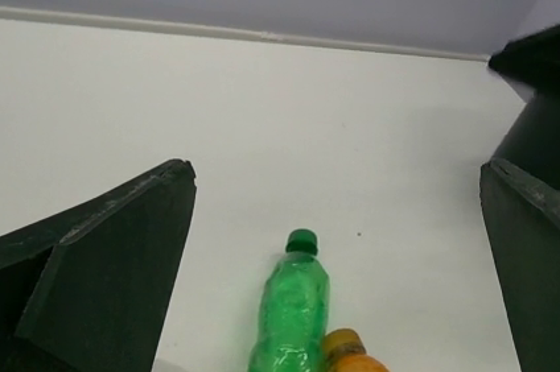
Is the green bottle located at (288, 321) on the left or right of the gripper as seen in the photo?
left
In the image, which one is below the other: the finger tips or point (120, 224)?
point (120, 224)
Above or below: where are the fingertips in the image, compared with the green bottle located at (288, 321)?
above
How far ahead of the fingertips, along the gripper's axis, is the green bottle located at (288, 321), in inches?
2.0 in
